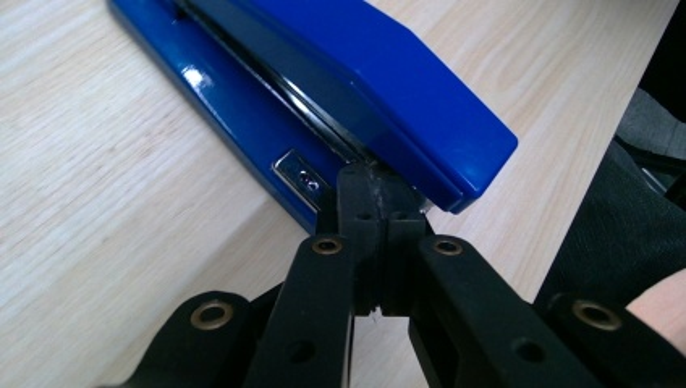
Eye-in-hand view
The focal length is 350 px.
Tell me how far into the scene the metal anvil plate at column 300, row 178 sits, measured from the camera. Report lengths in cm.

10.4

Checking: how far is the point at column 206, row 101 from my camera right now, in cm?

11.9

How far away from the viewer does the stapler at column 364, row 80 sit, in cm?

9.7

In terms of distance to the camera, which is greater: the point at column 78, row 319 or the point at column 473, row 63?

point at column 473, row 63

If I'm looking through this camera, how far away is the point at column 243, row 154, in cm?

11.9

